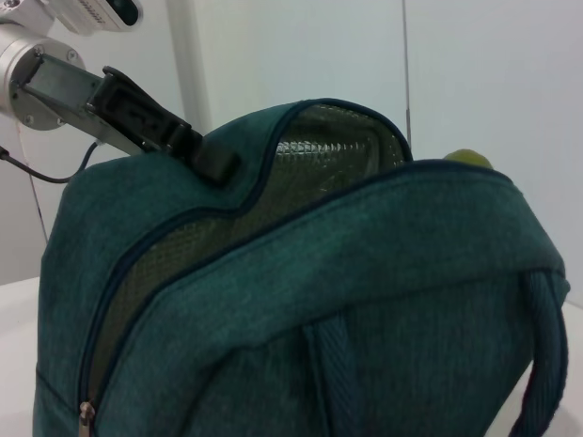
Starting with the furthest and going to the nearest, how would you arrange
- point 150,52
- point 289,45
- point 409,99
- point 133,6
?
1. point 150,52
2. point 289,45
3. point 409,99
4. point 133,6

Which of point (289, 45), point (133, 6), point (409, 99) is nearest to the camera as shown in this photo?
point (133, 6)

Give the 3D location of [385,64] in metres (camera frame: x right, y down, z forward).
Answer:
(0.101, -0.167, 0.616)

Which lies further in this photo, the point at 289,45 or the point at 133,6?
the point at 289,45

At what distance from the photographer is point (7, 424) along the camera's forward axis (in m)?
0.433

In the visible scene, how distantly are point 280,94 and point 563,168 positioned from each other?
52.4 centimetres

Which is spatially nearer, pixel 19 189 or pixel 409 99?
pixel 409 99

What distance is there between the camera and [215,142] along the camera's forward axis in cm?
27.4

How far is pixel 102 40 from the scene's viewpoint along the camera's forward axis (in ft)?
4.155

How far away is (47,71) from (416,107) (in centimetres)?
37.4

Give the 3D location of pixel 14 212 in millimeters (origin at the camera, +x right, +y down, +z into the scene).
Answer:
(-653, -13, 1362)

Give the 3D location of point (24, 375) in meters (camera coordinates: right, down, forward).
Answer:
(-0.229, 0.135, 0.496)

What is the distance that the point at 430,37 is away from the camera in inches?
21.30

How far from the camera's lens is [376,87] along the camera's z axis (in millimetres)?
642

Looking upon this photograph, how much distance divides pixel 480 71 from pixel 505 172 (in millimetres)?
89

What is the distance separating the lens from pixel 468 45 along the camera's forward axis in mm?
499

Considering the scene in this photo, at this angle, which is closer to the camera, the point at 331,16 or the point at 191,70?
the point at 331,16

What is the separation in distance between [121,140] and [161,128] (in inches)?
1.16

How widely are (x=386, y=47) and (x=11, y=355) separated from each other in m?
0.477

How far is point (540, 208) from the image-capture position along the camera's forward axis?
0.475 metres

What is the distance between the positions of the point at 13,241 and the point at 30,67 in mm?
1176

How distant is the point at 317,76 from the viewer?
763mm

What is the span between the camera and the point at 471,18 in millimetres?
487
